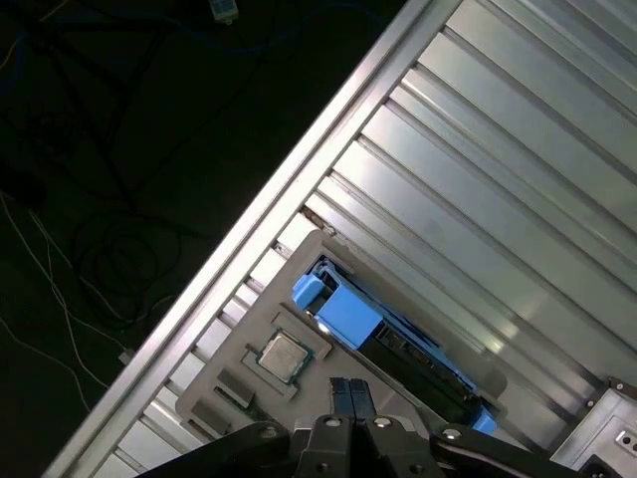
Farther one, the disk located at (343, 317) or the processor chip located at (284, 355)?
processor chip
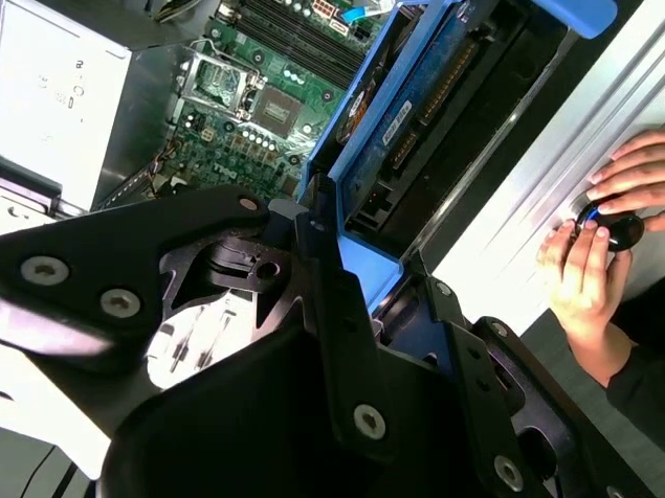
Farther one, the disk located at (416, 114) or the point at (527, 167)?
point at (527, 167)
